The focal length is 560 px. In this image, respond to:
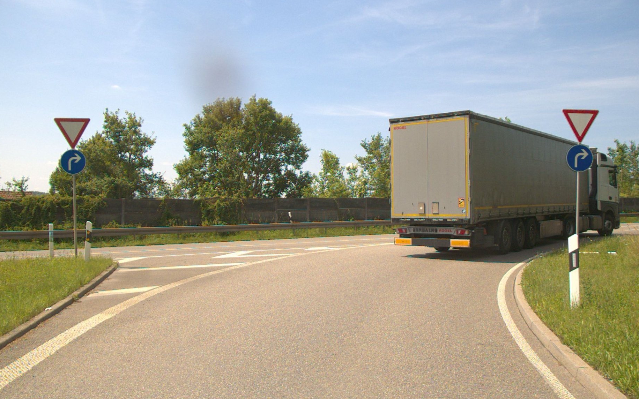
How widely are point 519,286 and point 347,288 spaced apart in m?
3.06

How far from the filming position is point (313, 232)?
3068 cm

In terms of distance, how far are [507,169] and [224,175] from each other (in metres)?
27.3

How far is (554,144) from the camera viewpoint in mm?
21849

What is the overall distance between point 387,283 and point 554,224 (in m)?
13.3

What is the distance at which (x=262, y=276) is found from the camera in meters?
12.2

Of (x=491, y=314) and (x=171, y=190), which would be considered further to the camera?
(x=171, y=190)

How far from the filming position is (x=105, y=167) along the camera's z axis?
1519 inches

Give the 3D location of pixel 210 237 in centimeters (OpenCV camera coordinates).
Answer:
(-533, 177, 2762)

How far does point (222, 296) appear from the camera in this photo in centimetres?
936

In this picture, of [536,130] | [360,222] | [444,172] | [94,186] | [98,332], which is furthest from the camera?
[94,186]

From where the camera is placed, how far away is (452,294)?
964cm

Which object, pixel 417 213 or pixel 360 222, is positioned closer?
pixel 417 213

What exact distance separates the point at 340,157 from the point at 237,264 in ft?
80.9

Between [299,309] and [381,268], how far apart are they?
597cm

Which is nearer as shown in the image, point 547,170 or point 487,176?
point 487,176

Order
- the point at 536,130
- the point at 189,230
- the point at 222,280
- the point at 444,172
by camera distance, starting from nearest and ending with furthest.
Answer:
the point at 222,280, the point at 444,172, the point at 536,130, the point at 189,230

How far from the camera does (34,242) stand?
77.4ft

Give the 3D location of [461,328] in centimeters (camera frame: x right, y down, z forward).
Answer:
(177, 154, 703)

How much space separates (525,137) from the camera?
19.0 meters

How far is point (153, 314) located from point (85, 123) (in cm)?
803

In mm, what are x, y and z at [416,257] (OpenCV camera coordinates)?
(2873, 1626, 16615)

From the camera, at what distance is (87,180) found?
141 ft
